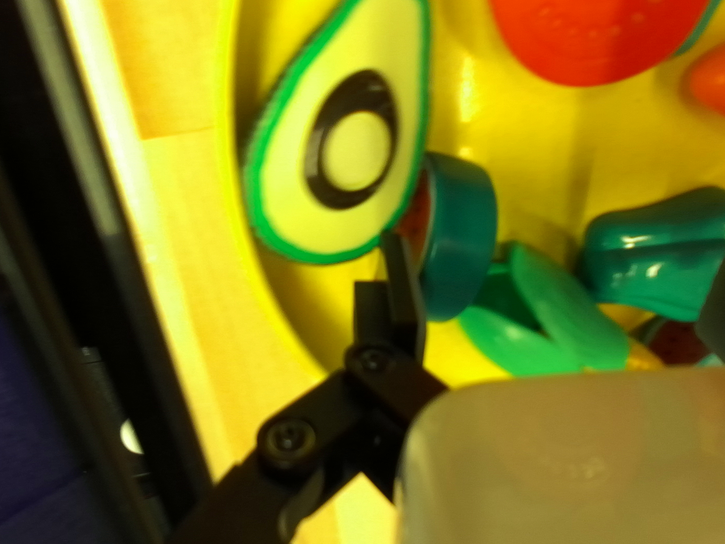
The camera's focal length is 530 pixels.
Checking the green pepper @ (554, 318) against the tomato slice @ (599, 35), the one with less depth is the tomato slice.
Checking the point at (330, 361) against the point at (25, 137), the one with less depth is the point at (25, 137).
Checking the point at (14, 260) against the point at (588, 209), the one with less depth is the point at (14, 260).
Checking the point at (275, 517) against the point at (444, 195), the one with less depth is the point at (275, 517).
